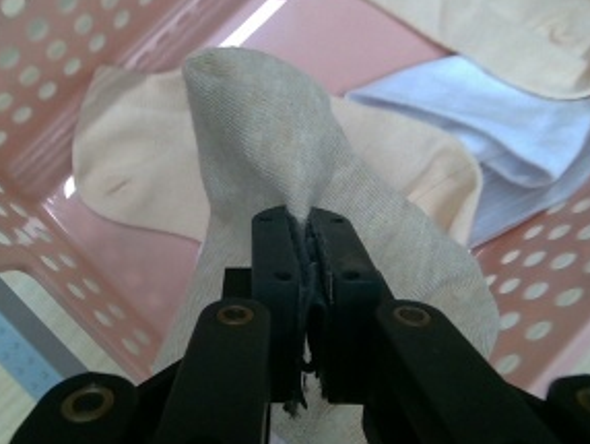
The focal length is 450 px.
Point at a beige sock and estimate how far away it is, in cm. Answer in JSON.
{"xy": [553, 32], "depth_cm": 21.5}
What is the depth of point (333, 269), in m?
0.08
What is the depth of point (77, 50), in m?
0.19
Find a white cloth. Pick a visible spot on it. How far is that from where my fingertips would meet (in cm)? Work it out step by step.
Where the fingertips would meet: pixel (298, 253), depth ≈ 11.4 cm
White cloth: pixel (537, 139), depth ≈ 18.3 cm
Ahead = object depth - fingertip depth = 18.3 - 11.4 = 6.9 cm
Right of the fingertips ≈ 10.5 cm
Down from the fingertips ≈ -4.2 cm
Straight-line distance = sqrt(ahead^2 + right^2 + down^2) = sqrt(6.9^2 + 10.5^2 + (-4.2)^2) = 13.2 cm
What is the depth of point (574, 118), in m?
0.19
